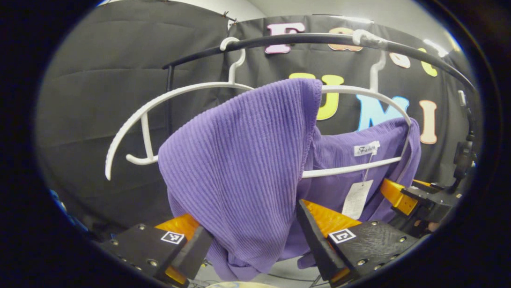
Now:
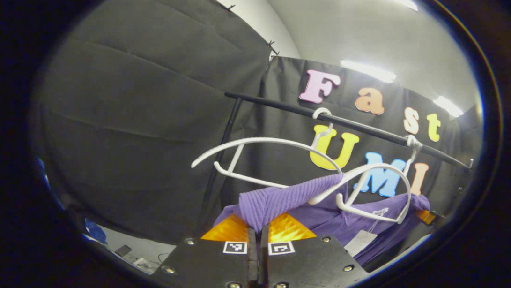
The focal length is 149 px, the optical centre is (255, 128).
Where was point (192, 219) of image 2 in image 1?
hidden
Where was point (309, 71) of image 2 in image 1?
[269, 26]
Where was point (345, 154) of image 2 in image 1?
[332, 98]
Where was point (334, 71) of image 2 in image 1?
[295, 20]
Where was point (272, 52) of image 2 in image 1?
[230, 20]
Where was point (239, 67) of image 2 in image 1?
[194, 43]
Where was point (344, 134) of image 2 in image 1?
[324, 77]
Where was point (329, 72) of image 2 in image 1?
[291, 22]
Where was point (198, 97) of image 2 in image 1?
[160, 83]
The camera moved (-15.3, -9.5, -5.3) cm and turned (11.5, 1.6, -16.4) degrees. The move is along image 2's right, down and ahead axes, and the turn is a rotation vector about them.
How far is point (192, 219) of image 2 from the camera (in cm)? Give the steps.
Match in image 1: hidden, so can't triangulate
Depth ~ 85.6 cm
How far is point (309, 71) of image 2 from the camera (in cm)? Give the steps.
Match in image 1: (269, 26)
Lens distortion: too large to triangulate
Depth ~ 111.0 cm
